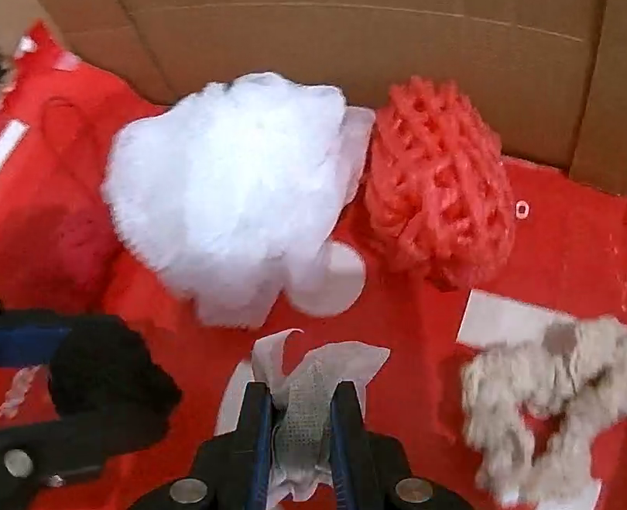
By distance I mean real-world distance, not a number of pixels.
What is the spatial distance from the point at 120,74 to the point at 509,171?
8.73 inches

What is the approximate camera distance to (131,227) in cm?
15.6

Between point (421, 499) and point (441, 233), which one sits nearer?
point (421, 499)

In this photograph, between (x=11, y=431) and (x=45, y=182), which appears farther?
(x=45, y=182)

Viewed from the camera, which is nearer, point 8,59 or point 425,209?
point 425,209

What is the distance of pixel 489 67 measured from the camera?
15.9 centimetres

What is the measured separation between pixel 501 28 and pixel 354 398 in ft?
0.422

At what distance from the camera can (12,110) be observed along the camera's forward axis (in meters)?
0.229

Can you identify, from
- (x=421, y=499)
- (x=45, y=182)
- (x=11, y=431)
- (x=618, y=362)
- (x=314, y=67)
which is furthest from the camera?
(x=45, y=182)

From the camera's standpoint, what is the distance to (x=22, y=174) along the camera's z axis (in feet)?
0.756

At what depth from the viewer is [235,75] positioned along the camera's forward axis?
224mm

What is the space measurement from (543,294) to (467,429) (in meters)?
0.068

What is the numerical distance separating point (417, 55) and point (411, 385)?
123mm

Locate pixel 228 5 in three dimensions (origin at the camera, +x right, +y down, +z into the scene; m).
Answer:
(-0.035, -0.107, 0.183)

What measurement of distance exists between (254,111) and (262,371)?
79 millimetres

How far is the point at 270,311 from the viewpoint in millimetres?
183

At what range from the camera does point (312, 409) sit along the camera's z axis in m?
0.117

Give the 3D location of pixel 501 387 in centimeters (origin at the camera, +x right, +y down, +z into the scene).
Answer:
(5.4, 3.8, 12.7)

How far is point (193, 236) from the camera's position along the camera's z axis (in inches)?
5.81

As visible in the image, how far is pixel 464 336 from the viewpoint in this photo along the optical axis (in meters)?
0.165

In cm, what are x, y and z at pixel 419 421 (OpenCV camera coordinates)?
(3.6, 5.6, 15.2)

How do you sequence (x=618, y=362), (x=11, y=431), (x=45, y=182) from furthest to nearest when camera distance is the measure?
(x=45, y=182) → (x=618, y=362) → (x=11, y=431)

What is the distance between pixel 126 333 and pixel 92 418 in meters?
0.031
